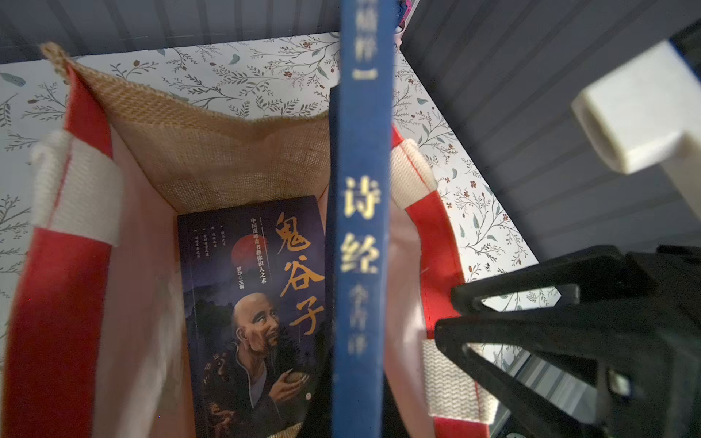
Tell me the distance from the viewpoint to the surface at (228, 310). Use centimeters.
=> 23.9
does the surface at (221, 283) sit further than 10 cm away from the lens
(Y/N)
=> Y.
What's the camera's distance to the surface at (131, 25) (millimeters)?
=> 362
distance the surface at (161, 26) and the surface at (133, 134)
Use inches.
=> 14.5
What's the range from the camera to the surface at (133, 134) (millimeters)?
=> 147
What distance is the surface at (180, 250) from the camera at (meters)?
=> 0.244
